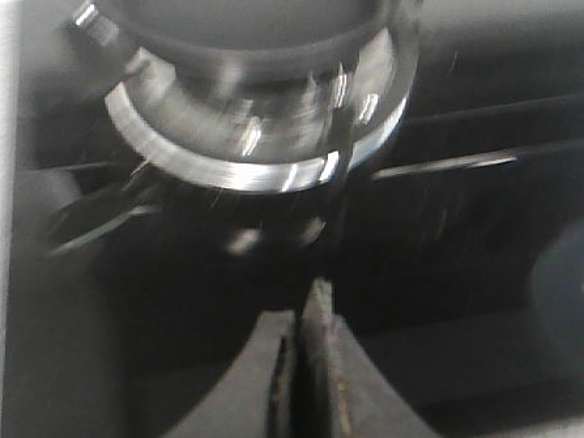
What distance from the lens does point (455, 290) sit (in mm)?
308

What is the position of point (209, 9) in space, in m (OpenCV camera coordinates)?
(-0.042, -0.106, 0.327)

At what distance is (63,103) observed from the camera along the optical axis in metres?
0.384

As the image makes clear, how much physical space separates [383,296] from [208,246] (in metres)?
0.091

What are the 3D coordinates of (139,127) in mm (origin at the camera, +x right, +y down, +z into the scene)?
(-86, -52, 365)

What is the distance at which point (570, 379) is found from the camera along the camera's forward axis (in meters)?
0.284

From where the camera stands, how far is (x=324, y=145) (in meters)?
0.350

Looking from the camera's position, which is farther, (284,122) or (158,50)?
(284,122)

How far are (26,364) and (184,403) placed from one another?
0.075 metres

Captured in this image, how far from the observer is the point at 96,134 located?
37.0cm

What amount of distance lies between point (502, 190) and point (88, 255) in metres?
0.218

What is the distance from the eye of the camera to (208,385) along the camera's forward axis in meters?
0.284

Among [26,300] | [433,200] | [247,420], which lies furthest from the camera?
[433,200]

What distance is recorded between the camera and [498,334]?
0.296 m

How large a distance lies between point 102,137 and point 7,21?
133 millimetres

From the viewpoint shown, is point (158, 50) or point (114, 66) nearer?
point (158, 50)

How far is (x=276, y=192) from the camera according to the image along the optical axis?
1.122 feet

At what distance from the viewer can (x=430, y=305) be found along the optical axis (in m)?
0.304

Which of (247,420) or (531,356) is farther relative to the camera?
(531,356)

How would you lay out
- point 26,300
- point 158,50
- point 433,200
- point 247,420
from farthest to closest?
point 433,200, point 26,300, point 158,50, point 247,420

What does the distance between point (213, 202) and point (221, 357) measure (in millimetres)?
87

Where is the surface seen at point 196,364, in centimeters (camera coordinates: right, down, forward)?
(-4.3, 6.5, 28.9)

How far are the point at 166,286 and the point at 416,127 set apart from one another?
168 millimetres
